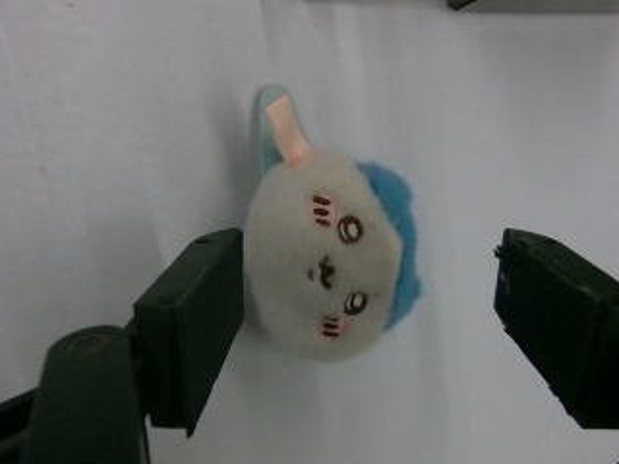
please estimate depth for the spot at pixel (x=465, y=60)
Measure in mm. Approximately 170 millimetres
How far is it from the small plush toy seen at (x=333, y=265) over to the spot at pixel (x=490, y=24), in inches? Approximately 5.3 inches
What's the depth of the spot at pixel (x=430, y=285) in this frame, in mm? Approximately 175 millimetres
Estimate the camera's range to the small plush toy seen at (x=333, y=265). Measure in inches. Approximately 4.4 inches
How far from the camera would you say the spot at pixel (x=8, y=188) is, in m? Approximately 0.111 metres
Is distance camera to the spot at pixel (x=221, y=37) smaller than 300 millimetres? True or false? True
